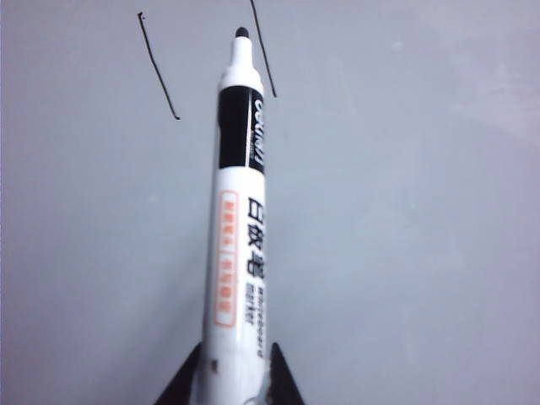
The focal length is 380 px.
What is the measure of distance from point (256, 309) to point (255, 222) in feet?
0.065

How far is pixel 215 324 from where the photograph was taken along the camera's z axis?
80mm

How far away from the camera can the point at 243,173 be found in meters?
0.093

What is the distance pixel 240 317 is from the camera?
80 millimetres

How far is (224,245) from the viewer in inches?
3.38

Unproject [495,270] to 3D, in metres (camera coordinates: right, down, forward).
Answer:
(0.166, 0.052, 0.289)

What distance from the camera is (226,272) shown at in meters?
0.083

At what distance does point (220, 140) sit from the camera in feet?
0.319

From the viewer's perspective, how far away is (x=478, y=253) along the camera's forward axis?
0.290m

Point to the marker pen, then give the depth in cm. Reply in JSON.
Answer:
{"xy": [240, 219], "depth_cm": 8.8}

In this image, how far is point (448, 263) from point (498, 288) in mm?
41

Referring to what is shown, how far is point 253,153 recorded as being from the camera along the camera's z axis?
0.096m

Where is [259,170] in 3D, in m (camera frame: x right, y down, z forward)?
(-0.004, -0.008, 0.096)

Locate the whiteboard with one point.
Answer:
[405,212]
